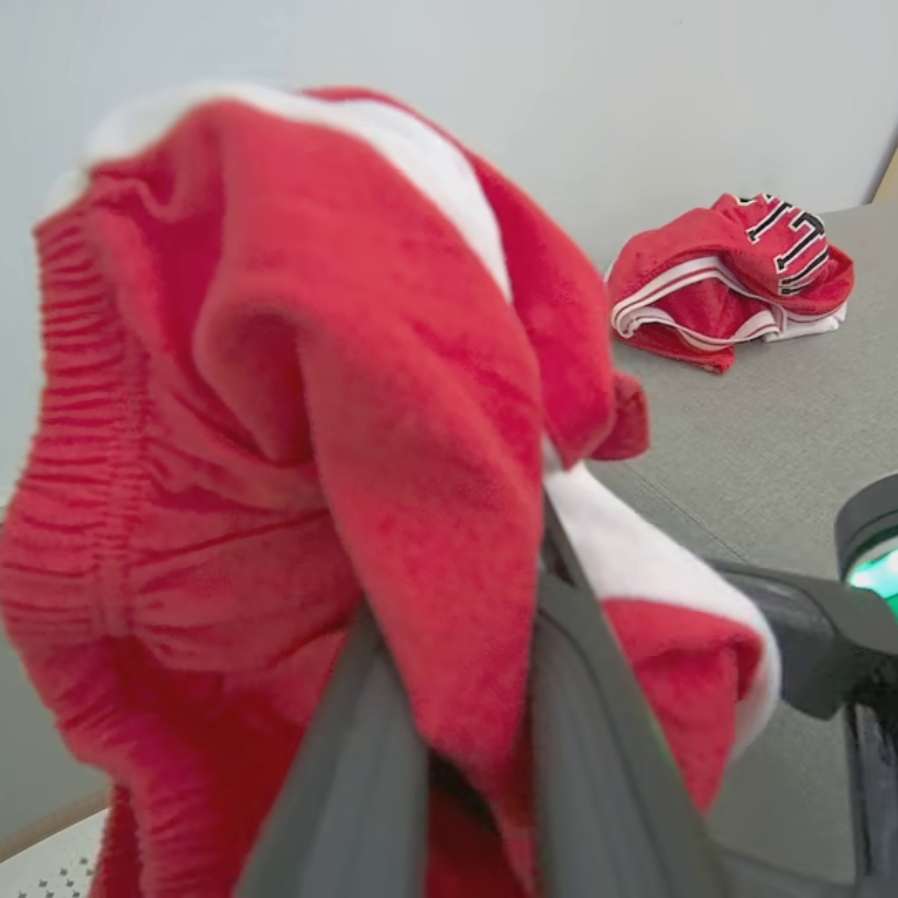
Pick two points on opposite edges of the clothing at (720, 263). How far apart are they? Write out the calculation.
Real span ≈ 11.2 cm
Opposite edges: (700, 209), (749, 340)
Apparent span = √((749 - 700)² + (340 - 209)²) = 140 px
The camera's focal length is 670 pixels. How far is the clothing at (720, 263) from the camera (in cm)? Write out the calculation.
Distance = focal length × real span / apparent span = 670 × 11.2 / 140 = 53.6 cm
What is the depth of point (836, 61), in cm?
118.2
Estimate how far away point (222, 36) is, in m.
0.60
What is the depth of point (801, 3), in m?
1.04
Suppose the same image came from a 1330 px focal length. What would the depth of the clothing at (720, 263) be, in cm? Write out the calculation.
Distance = focal length × real span / apparent span = 1330 × 11.2 / 140 = 106.4 cm
